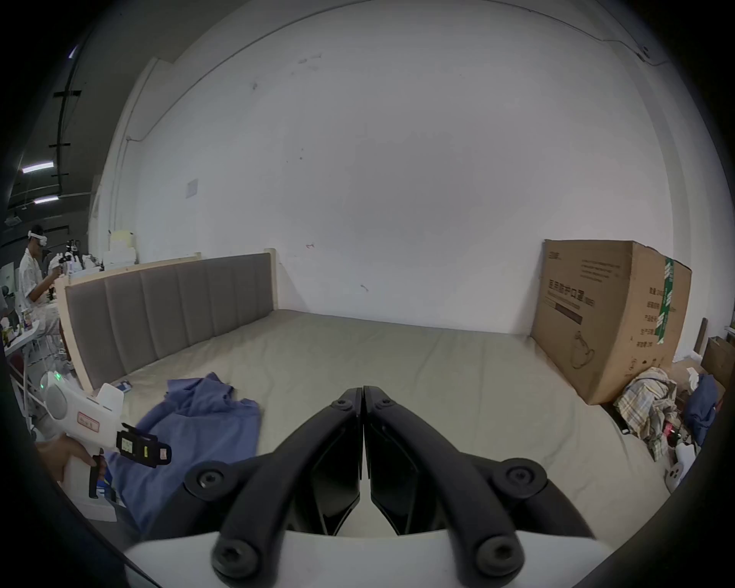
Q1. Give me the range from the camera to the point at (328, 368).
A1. Approx. 68.4 centimeters.

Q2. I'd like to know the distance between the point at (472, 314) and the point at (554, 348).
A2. Approx. 44.7 centimeters.

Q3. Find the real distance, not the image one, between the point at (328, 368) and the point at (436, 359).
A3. Approx. 38.3 centimeters.

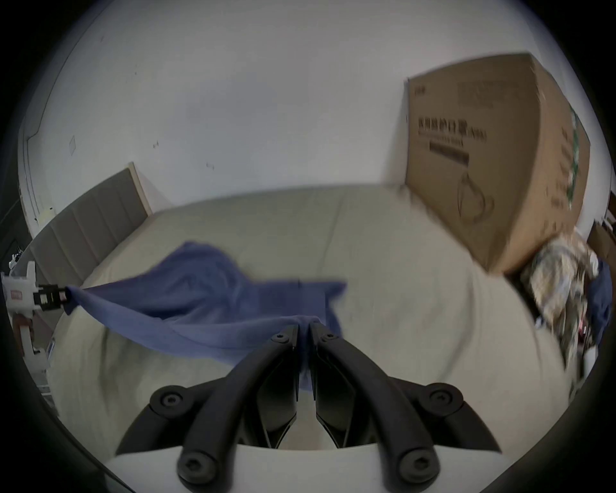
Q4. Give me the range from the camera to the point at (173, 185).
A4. Approx. 85.6 centimeters.

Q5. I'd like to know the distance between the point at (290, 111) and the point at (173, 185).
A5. Approx. 79.2 centimeters.

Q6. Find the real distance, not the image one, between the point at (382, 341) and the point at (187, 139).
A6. Approx. 109.7 centimeters.

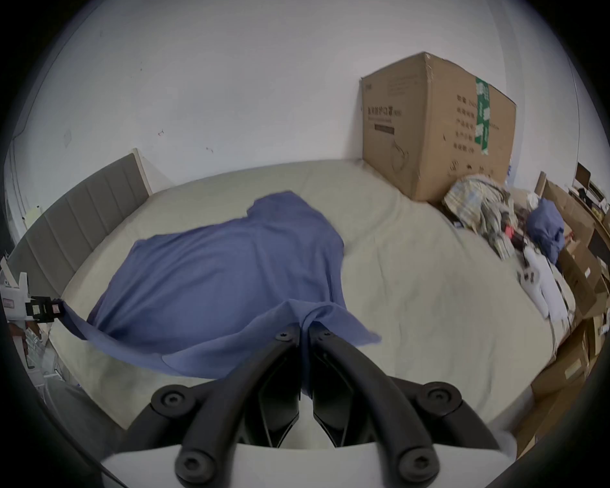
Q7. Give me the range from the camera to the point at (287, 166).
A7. Approx. 94.2 centimeters.

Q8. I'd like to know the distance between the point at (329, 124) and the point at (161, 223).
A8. Approx. 97.4 centimeters.

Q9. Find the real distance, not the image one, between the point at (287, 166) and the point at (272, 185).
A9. Approx. 29.3 centimeters.

